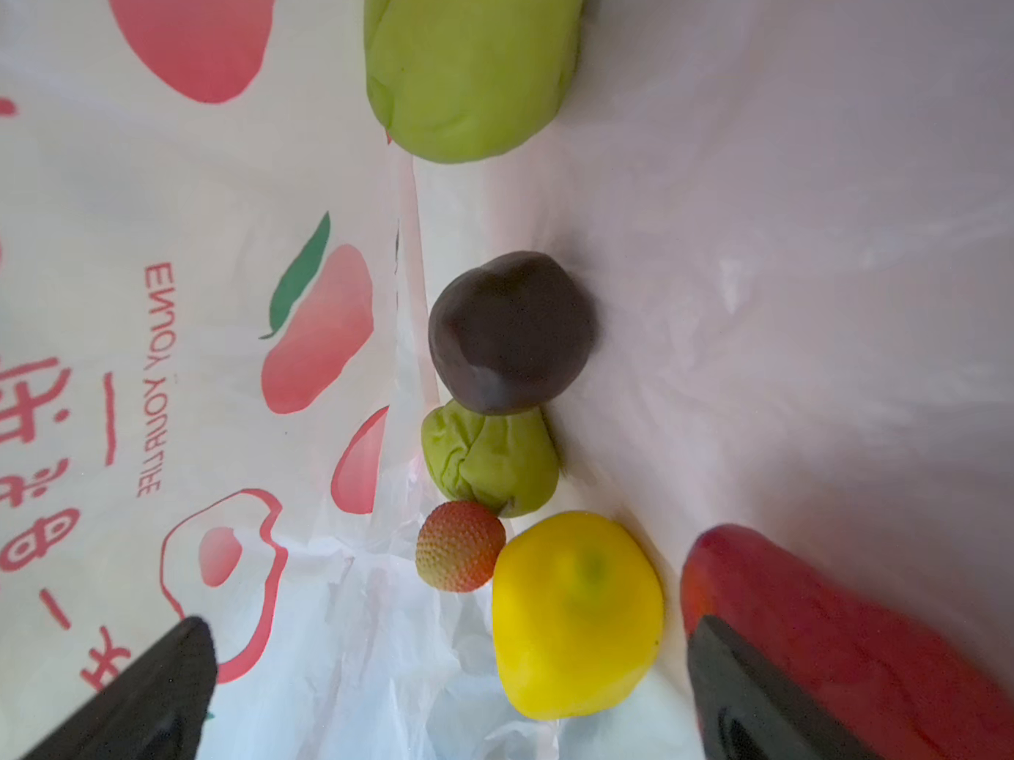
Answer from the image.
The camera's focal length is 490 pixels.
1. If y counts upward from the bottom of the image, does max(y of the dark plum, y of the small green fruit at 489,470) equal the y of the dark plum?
yes
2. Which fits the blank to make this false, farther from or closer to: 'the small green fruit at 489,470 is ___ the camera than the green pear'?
closer to
